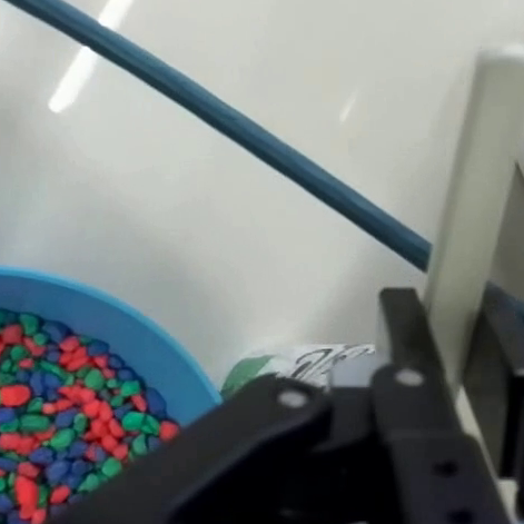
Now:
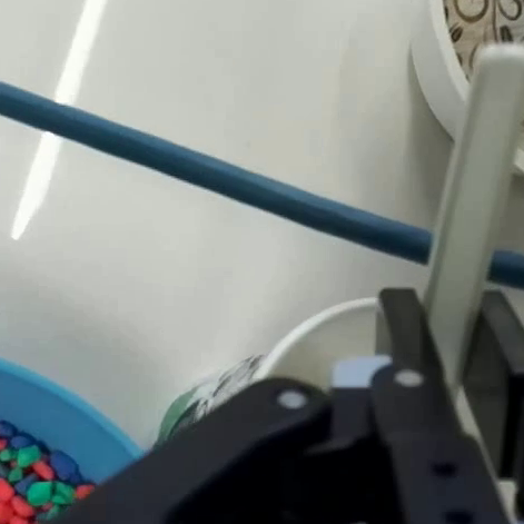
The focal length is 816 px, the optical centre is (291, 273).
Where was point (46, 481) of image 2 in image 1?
[139, 411]
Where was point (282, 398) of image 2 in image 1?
on the gripper
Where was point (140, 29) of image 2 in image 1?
[284, 26]
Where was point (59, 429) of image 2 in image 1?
[162, 374]
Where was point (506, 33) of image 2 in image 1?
out of view
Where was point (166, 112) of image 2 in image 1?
[288, 106]
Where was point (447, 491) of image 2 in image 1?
on the gripper
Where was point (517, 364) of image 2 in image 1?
on the gripper
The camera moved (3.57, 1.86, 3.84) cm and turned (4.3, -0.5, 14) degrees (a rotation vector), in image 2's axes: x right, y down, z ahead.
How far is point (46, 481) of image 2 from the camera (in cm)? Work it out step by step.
Match in image 1: (139, 411)
Lens distortion: small
Corrected for the turn = (139, 411) rotated by (-4.3, 0.5, -14) degrees = (190, 507)
Parallax in x = 190 - 46 = 144 px
Pixels from centre = 190 - 291 = -101 px
Depth = (focal length · move right - pixels from centre · move ahead) / parallax = (816 · 3.57 - (-101) · 3.84) / 144 = (2913.12 - (-387.84)) / 144 = 3300.96 / 144 = 22.9 cm
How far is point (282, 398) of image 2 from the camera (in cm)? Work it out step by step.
Match in image 1: it moves with the camera, so can't triangulate
Estimated depth ≈ 12.7 cm
